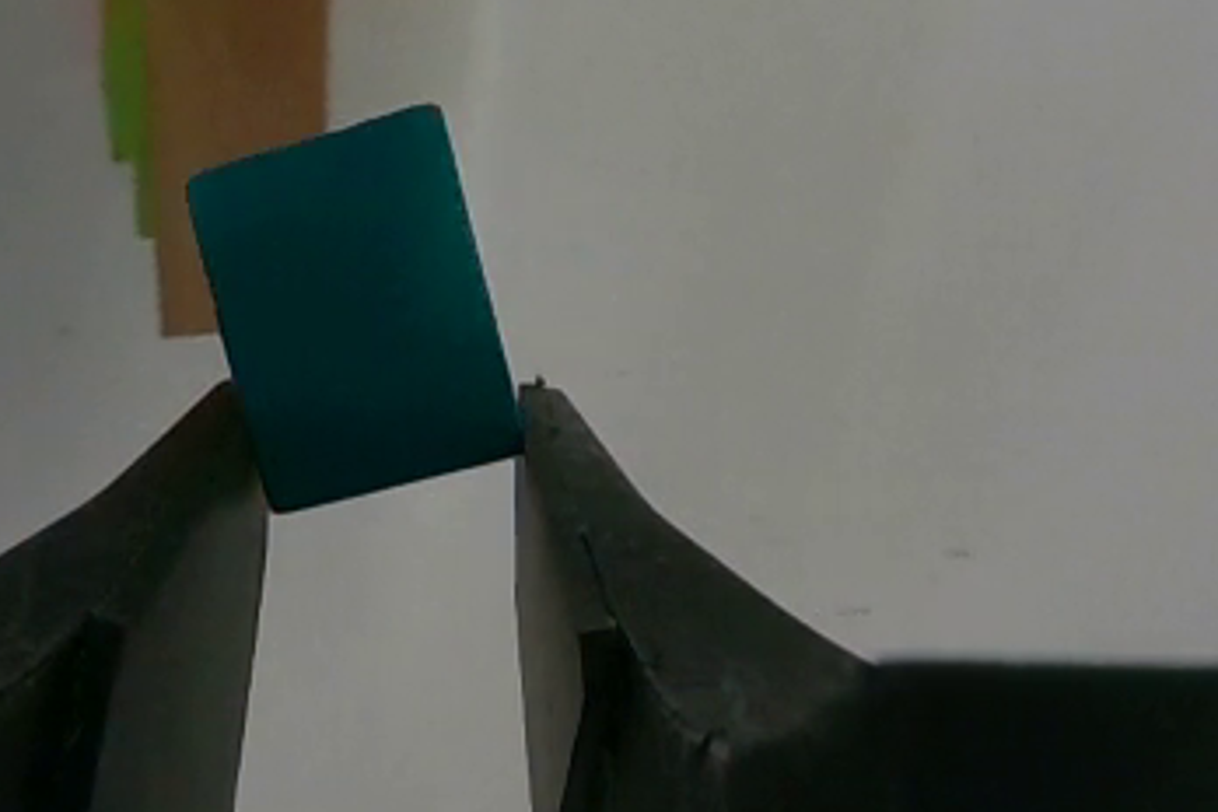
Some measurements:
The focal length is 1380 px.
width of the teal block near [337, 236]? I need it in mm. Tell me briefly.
Around 26 millimetres across.
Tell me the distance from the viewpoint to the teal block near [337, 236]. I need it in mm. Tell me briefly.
130 millimetres from the camera.
